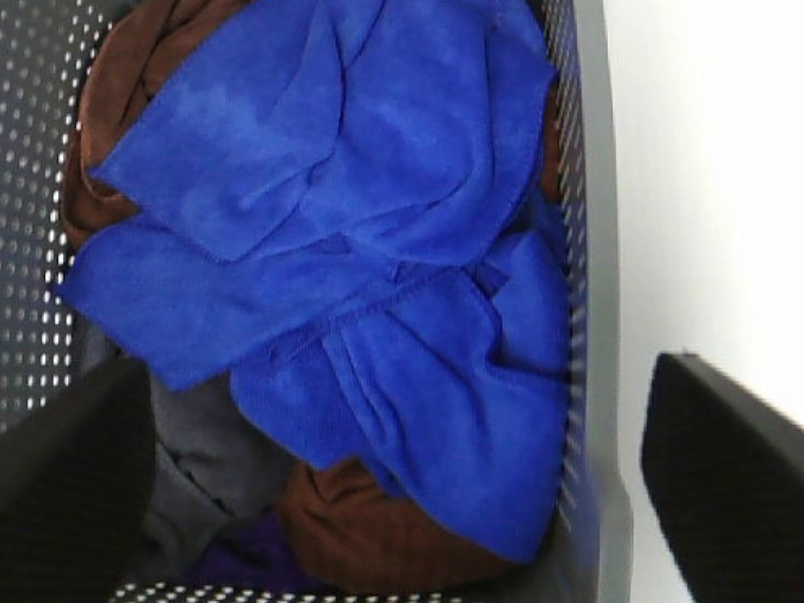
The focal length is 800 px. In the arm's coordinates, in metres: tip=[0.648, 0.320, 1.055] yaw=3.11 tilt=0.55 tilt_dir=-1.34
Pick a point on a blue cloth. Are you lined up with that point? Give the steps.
Blue cloth: at (352, 222)
Going straight down, the gripper lands at: (471, 365)
Offset right in the picture ≈ -0.057 m
Offset up in the picture ≈ 0.066 m
Picture right, in the arm's axes = (cos(yaw), sin(yaw)) = (cos(3.11), sin(3.11)) = (-1.000, 0.032)
Picture up, in the arm's axes = (-sin(yaw), cos(yaw)) = (-0.032, -1.000)
Move = offset right * picture right + offset up * picture up = -0.057 * (-1.000, 0.032) + 0.066 * (-0.032, -1.000) = (0.055, -0.068) m
New position = tip + move = (0.648, 0.320) + (0.055, -0.068) = (0.703, 0.252) m
Length of the move = sqrt(0.055^2 + (-0.068)^2) = 0.087 m
Lined up (within 0.02 m)? 0.087 >= 0.02, so no
